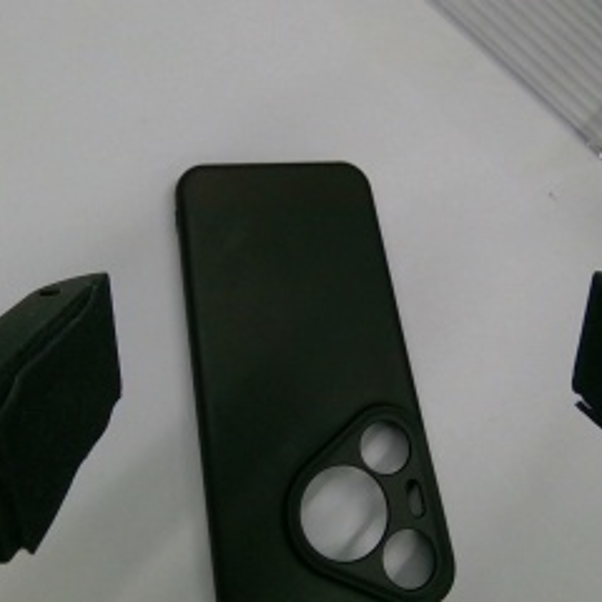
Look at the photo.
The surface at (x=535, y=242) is 0.0cm above the table.
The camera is 19.4cm above the table.
